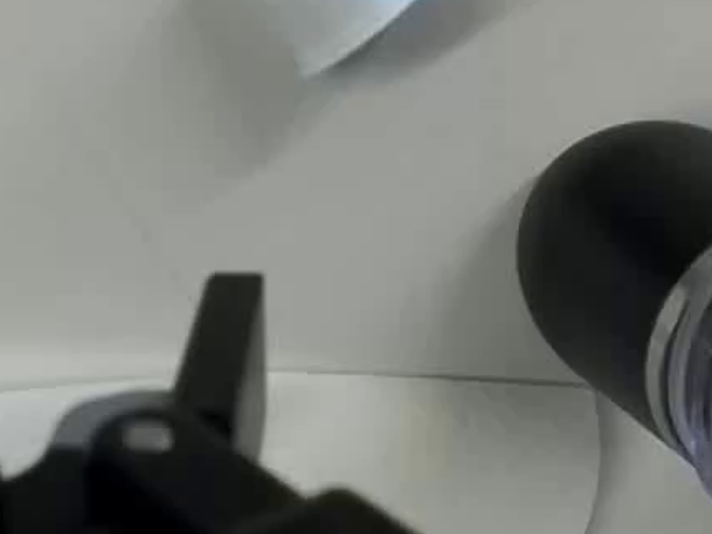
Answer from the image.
The distance between the lens and the black tumbler seen at (646, 245) is 34.9 centimetres.
Between the black tumbler seen at (646, 245) and the spot at (204, 88), the distance is 14.1 centimetres.
The front-to-back separation from the spot at (194, 366) back to the spot at (204, 88) is 23.8 centimetres.
Out of the spot at (268, 66) and the spot at (709, 524), the one further from the camera is the spot at (709, 524).
From the lens, the spot at (494, 227) is about 41.8 centimetres away.
From the viewpoint of this photo, the spot at (478, 15) is 38.6 centimetres away.
